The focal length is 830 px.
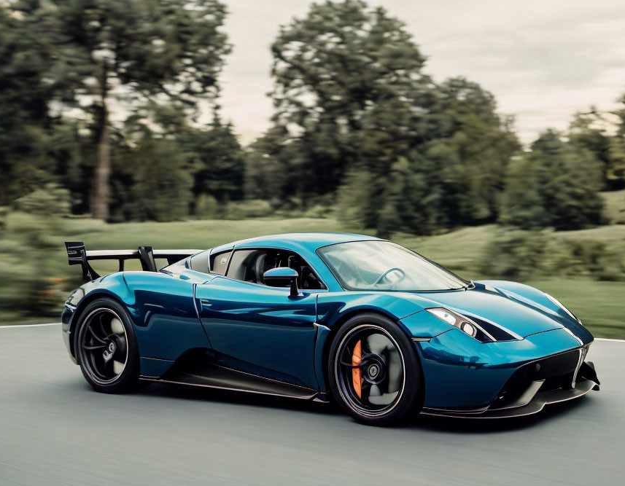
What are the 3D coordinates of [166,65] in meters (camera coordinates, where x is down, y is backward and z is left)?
(-6.90, -32.03, 5.65)

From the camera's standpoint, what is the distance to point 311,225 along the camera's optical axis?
3027cm

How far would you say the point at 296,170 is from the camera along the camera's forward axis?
34470mm

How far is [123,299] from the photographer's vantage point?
20.6ft

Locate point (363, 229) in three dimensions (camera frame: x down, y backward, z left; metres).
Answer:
(-0.42, -25.14, -1.55)

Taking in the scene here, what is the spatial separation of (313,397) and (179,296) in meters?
1.33

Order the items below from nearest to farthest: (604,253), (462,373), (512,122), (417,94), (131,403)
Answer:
1. (462,373)
2. (131,403)
3. (604,253)
4. (512,122)
5. (417,94)

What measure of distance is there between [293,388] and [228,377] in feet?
1.81

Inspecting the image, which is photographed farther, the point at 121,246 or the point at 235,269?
the point at 121,246

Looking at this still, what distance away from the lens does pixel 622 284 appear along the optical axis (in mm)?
15682

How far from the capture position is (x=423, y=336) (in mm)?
4813

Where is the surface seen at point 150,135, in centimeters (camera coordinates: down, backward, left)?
(-434, -3347, 656)

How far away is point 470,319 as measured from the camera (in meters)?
4.90

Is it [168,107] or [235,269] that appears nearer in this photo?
[235,269]

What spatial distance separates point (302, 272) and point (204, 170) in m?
36.4

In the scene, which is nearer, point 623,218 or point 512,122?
point 623,218

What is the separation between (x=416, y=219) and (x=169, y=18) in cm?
1374

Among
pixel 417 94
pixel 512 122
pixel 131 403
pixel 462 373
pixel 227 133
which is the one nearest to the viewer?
pixel 462 373

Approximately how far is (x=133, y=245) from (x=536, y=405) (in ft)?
78.0

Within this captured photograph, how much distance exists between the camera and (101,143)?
110 feet

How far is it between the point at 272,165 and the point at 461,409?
30.6 metres

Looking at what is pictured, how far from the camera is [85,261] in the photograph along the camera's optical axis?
687cm

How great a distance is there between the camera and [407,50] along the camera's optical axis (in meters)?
30.4
